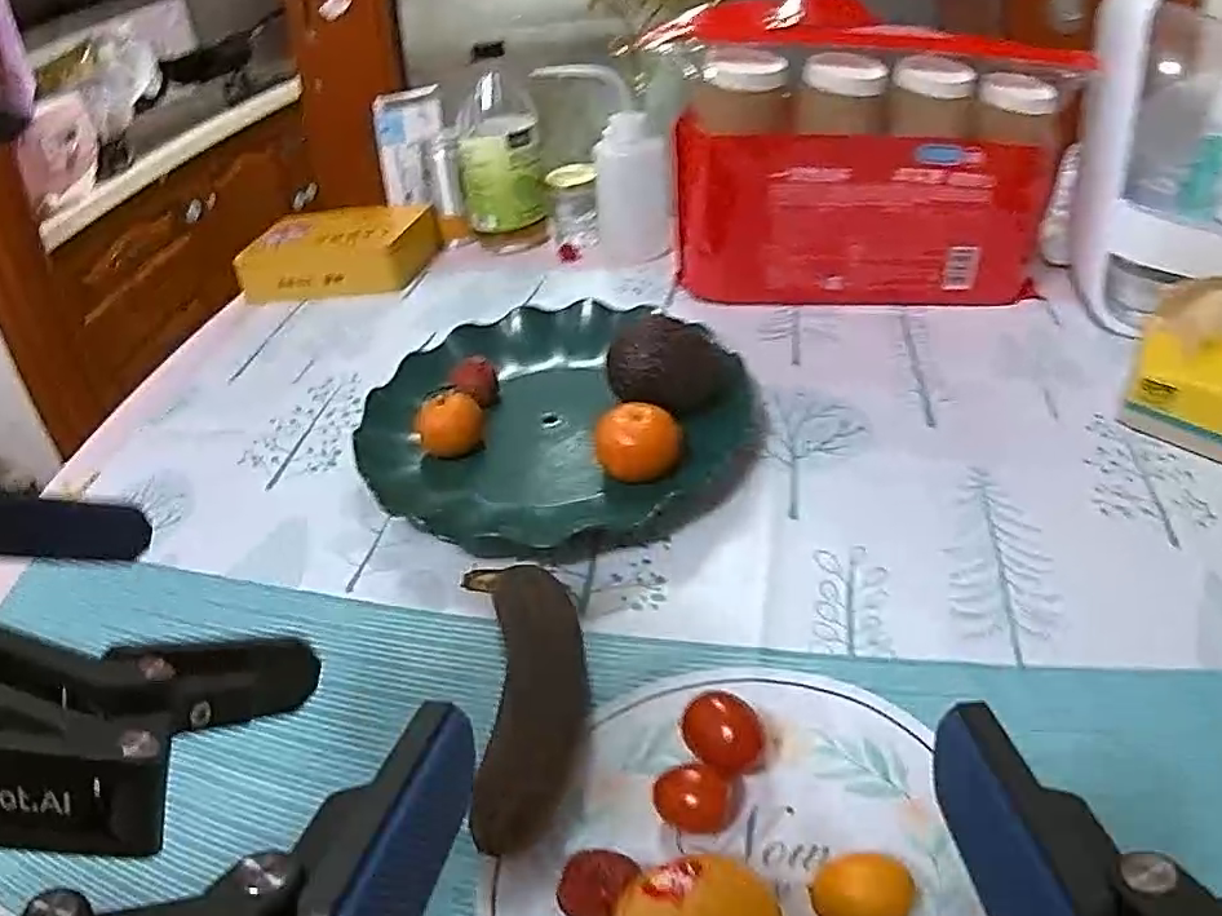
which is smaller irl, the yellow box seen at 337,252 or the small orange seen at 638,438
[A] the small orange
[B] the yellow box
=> A
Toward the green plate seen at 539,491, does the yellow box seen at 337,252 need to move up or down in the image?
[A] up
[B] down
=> B
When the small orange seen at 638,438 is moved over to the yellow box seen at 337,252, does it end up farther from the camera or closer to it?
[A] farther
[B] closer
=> A
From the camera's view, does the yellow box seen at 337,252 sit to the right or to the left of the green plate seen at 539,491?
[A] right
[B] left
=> B
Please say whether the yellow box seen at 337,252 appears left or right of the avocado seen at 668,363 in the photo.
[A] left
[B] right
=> A
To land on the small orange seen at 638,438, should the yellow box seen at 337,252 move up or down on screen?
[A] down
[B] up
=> A
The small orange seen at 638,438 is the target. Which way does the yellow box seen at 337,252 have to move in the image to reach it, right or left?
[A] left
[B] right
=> B
